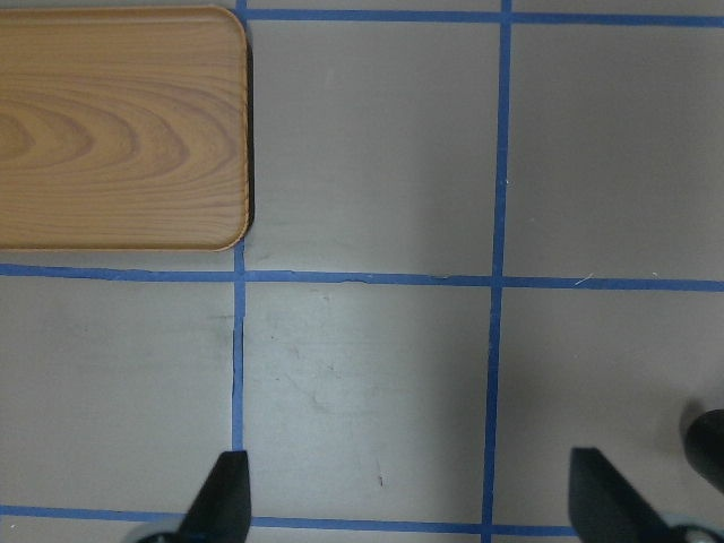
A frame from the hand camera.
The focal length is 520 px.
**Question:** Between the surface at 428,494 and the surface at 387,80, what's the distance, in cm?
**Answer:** Roughly 39.2 cm.

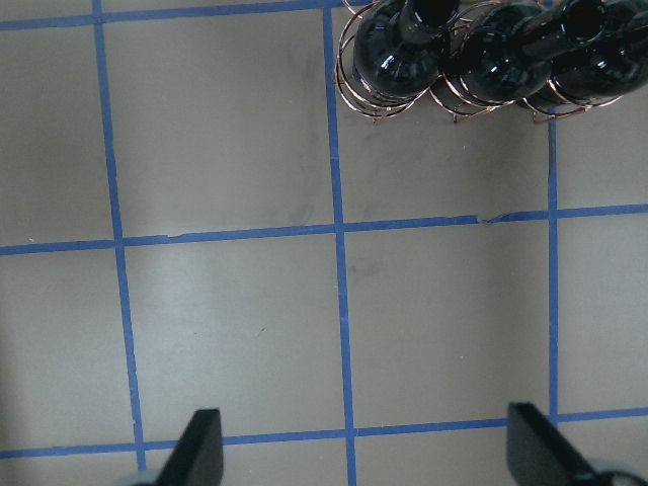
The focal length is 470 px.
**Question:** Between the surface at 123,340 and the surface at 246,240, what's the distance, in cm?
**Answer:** Roughly 18.2 cm.

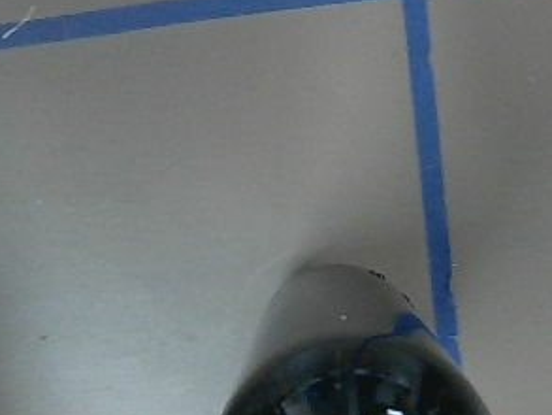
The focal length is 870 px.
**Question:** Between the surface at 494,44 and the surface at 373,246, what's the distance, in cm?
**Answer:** Roughly 9.6 cm.

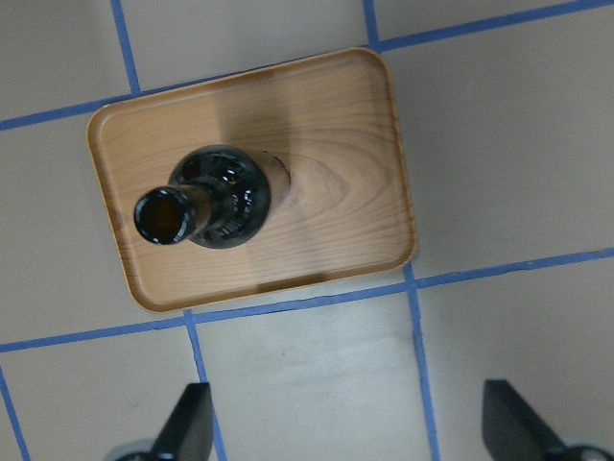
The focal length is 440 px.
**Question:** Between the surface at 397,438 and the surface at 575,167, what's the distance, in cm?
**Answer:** Roughly 34.5 cm.

